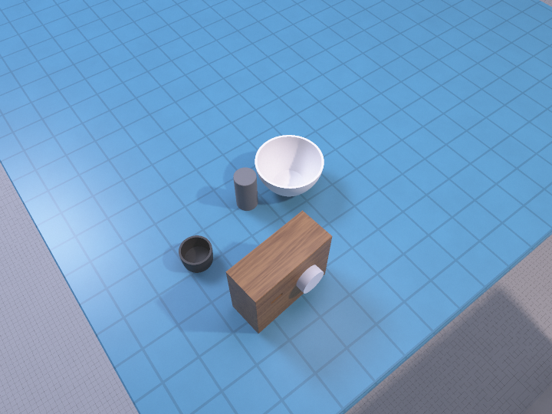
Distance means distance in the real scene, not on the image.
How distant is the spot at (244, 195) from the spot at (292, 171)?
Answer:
10.3 cm.
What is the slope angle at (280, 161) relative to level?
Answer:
57°.
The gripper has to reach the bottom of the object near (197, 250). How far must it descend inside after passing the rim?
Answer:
2.2 cm.
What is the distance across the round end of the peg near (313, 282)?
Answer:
3.4 cm.
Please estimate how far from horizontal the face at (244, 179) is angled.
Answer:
0°.
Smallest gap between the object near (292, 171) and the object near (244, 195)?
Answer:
0.6 cm.
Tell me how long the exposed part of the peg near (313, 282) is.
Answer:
1.2 cm.
